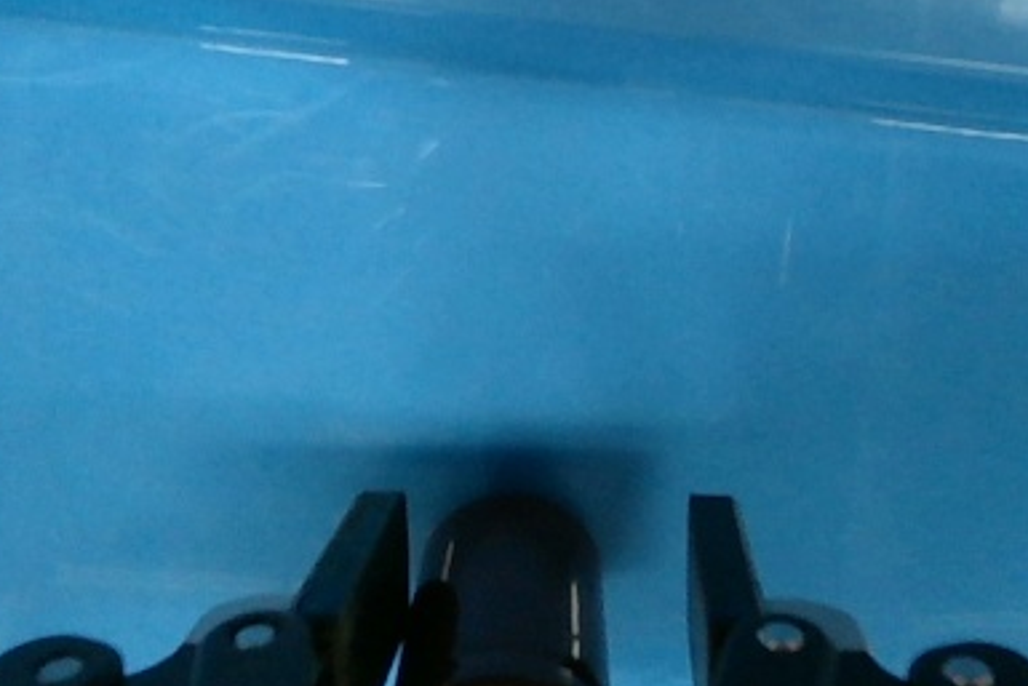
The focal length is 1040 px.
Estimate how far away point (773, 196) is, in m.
0.159
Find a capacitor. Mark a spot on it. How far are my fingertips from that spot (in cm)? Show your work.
Where the fingertips would meet: pixel (544, 589), depth ≈ 16.4 cm
Capacitor: pixel (505, 631), depth ≈ 12.6 cm
Ahead = object depth − fingertip depth = 12.6 − 16.4 = -3.8 cm
Right of the fingertips ≈ -0.2 cm
Down from the fingertips ≈ -0.9 cm
Straight-line distance = √(ahead² + right² + down²) = √((-3.8)² + (-0.2)² + (-0.9)²) = 3.9 cm
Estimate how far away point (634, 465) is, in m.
0.168
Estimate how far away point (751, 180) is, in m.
0.158
